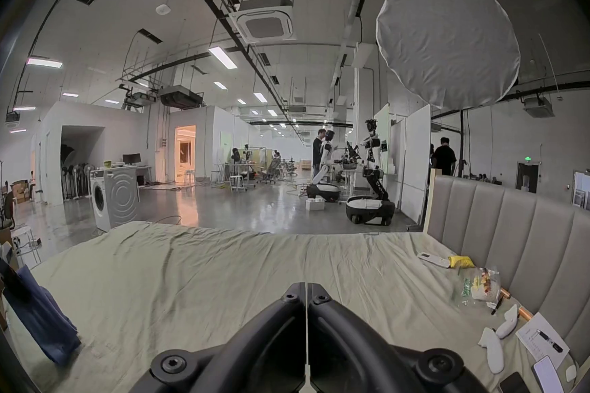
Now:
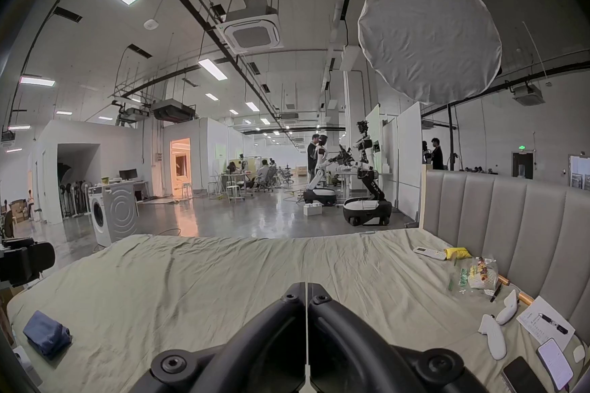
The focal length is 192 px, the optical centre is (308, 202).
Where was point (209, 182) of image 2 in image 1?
[213, 171]
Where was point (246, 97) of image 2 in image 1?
[255, 87]
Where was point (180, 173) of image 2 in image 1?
[183, 160]
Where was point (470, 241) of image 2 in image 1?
[475, 251]
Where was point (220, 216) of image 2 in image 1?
[222, 206]
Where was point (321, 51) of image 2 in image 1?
[333, 46]
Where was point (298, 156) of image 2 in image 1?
[302, 149]
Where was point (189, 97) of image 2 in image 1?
[197, 84]
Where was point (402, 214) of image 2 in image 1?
[404, 216]
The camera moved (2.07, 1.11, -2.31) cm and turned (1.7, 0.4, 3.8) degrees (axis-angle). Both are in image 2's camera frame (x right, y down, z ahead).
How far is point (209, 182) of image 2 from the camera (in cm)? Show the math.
Match in image 1: (213, 171)
Lens distortion: too large to triangulate
Depth ~ 647.3 cm
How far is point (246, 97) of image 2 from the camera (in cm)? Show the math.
Match in image 1: (255, 87)
Lens distortion: too large to triangulate
Depth ~ 651.9 cm
